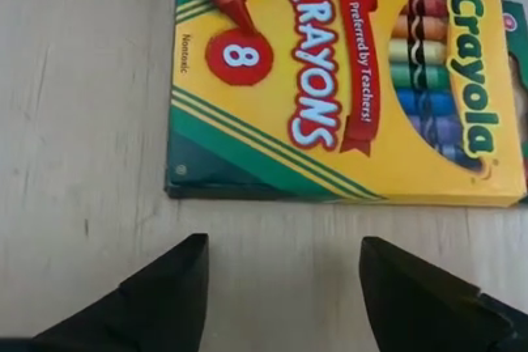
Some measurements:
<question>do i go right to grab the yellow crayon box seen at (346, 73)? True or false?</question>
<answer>true</answer>
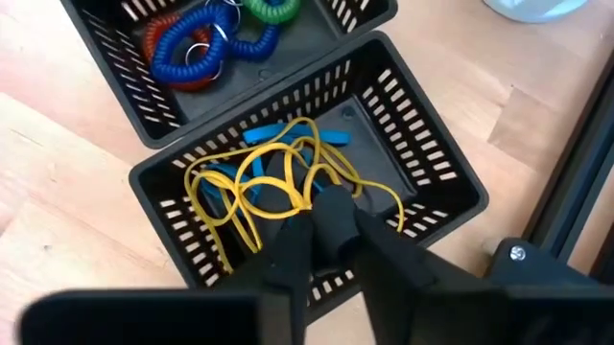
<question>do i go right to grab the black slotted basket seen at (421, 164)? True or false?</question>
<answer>true</answer>
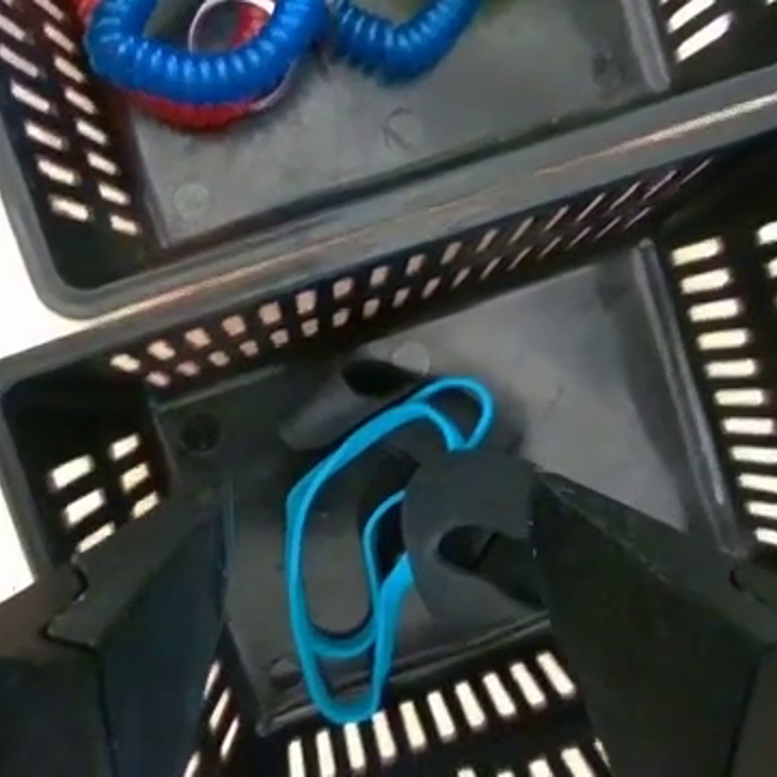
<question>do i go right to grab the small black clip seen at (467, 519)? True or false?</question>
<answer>true</answer>
